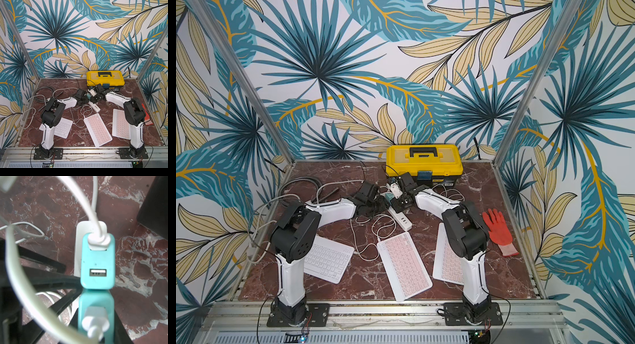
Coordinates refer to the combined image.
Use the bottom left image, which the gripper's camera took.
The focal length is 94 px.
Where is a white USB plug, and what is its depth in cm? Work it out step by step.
Pixel: (95, 321)
Edge pixels: (83, 318), (109, 326)
Apparent size = √((109 − 83)² + (326 − 318)²) = 27 px
Actual size ≈ 1.6 cm
Depth = focal length × actual size ÷ apparent size = 94 × 1.6 ÷ 27 = 5.6 cm
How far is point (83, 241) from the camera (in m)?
0.07
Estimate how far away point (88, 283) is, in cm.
6.8
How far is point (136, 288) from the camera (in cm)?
13.2
